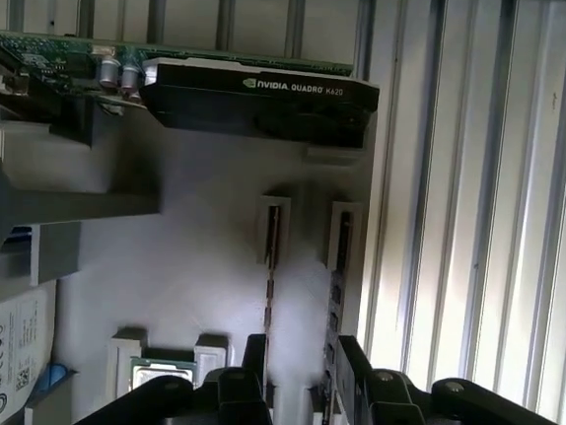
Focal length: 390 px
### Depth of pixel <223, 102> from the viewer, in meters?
approximately 0.150 m

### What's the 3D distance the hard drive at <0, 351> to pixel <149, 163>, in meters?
approximately 0.115 m

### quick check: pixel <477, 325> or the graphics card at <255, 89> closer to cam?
the graphics card at <255, 89>

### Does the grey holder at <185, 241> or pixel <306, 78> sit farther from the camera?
the grey holder at <185, 241>

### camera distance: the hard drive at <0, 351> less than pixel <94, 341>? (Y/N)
Y

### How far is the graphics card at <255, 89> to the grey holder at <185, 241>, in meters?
approximately 0.105 m

